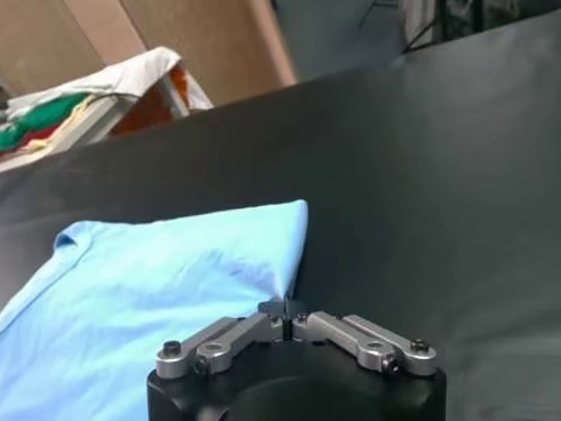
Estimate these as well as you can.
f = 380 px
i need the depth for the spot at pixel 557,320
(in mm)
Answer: Roughly 182 millimetres from the viewpoint.
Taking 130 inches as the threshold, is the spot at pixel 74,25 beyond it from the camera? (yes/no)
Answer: no
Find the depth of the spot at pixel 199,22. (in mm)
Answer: That's 1686 millimetres.
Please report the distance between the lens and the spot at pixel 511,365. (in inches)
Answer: It's roughly 6.9 inches from the lens.
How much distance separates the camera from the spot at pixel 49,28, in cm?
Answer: Approximately 188.0 centimetres.
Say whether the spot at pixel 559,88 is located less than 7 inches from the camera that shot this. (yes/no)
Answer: no
